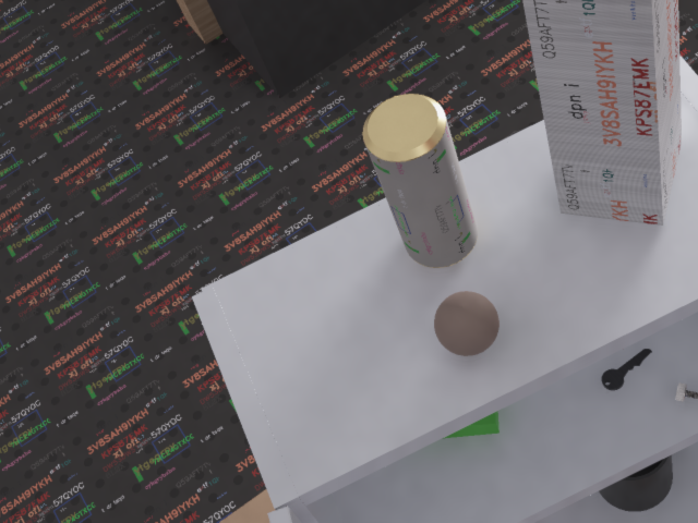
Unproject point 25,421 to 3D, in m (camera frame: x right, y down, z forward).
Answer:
(-0.667, 0.330, 2.410)

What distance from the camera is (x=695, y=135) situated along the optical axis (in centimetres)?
83.0

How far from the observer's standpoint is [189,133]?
2.725 metres

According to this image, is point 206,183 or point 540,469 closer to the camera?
point 540,469

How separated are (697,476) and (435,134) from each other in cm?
58.1

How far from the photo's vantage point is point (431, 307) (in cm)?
80.9

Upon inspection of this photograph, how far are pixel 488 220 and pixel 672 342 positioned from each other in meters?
0.247

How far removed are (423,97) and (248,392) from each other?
0.781 ft

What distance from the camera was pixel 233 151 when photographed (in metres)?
2.659

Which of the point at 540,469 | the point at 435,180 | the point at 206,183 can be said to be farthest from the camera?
the point at 206,183

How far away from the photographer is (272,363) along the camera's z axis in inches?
32.17

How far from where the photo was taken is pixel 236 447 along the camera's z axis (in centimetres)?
225.5

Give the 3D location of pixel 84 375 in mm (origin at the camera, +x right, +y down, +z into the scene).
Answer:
(-551, 237, 2434)

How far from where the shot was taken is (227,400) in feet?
7.597

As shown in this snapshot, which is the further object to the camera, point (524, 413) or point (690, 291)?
point (524, 413)

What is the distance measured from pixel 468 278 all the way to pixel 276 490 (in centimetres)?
19.6

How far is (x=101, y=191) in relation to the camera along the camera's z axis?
8.848 feet
